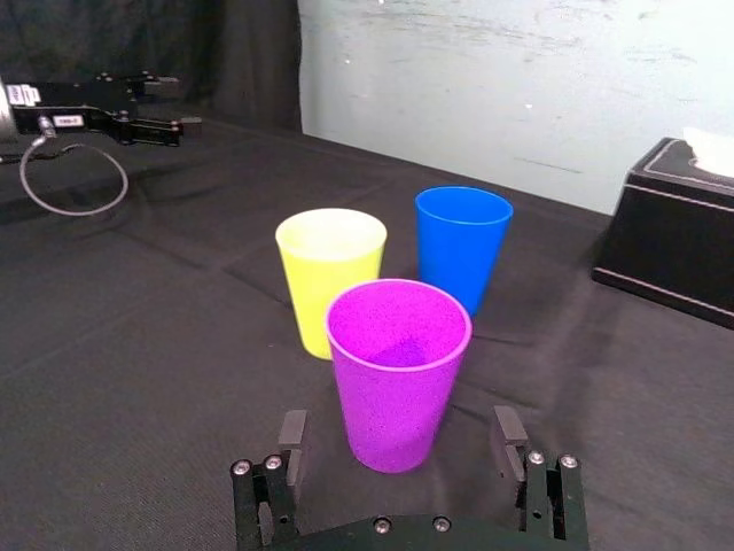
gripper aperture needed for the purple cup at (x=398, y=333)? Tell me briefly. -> About 5.5 cm.
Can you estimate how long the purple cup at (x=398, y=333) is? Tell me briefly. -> Around 9.1 cm long.
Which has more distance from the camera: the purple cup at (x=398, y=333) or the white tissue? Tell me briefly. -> The white tissue sits farther back.
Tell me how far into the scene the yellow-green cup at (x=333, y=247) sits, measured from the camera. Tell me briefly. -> It's roughly 29.8 cm from the lens.
